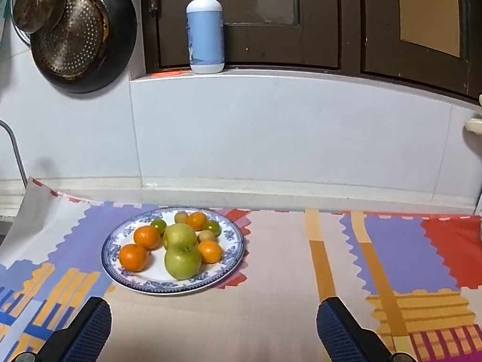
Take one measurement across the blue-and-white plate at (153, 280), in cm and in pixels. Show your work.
Physical size ≈ 21.4 cm
Opposite edges: (101, 255), (244, 246)
Size in the image = √((244 − 101)² + (255 − 246)²) = 143 px
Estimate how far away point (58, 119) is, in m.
0.51
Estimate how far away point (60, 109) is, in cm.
49.2
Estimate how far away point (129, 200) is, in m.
0.56
